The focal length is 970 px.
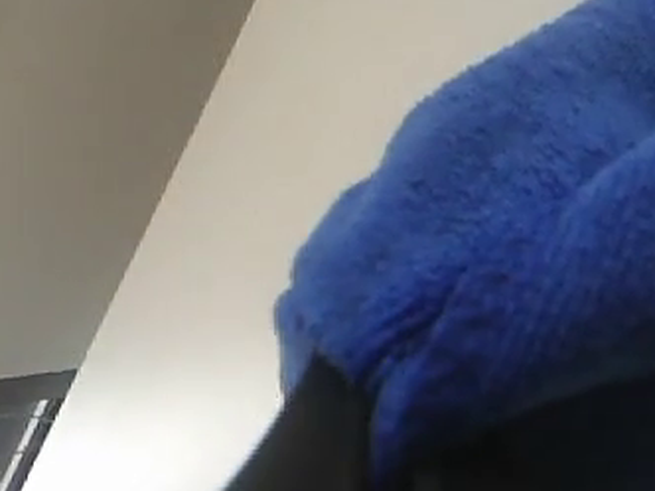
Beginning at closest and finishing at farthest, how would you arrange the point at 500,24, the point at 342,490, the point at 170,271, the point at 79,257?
the point at 342,490 → the point at 500,24 → the point at 170,271 → the point at 79,257

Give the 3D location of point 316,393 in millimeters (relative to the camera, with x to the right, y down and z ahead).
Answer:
(-1, 14, 99)

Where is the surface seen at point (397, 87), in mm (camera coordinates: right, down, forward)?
(42, -96, 582)

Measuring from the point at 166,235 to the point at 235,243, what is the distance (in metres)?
0.068

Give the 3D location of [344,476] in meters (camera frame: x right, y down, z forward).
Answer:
(0.001, 0.019, 0.084)

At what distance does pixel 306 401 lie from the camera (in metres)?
0.097

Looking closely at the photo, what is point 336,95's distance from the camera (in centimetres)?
61.1

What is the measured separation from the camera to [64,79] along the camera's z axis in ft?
2.436

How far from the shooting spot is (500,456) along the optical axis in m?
0.088

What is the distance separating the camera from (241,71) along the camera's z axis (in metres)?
0.665

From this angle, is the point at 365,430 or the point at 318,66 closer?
the point at 365,430

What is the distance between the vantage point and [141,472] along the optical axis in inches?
27.49

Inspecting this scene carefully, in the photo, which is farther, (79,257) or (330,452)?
(79,257)

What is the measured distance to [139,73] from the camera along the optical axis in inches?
30.36

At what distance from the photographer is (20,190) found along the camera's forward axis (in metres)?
0.801

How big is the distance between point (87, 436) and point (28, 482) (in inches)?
2.91

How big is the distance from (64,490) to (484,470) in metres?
0.711

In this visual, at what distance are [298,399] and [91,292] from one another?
860mm

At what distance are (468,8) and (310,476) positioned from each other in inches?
19.72

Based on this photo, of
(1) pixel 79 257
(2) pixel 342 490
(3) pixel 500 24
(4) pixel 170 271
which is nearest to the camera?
(2) pixel 342 490

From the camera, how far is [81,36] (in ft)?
2.372

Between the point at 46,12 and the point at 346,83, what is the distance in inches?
9.50

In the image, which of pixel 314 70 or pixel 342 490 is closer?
pixel 342 490
